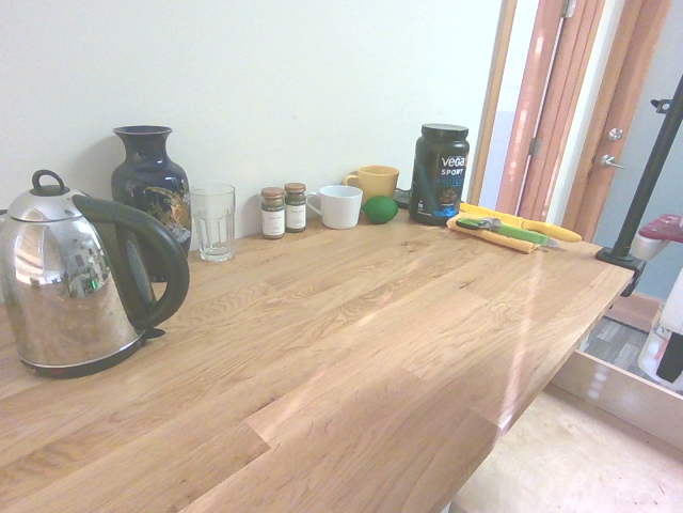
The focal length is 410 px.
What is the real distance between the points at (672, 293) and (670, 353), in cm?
13.0
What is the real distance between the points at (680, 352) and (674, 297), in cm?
12.3
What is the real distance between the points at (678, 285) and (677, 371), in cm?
15.4
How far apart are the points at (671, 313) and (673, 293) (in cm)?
1.9
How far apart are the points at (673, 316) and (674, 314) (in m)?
0.002
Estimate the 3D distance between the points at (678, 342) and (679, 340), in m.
0.003
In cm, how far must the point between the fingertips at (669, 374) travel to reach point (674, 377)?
1.2
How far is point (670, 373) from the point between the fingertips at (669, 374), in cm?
1.2
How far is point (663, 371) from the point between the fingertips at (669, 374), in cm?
1.2
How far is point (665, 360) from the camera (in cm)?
47.0
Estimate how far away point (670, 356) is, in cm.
46.4
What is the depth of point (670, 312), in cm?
38.2
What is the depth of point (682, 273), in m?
0.37
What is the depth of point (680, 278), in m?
0.37
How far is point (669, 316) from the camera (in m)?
0.38
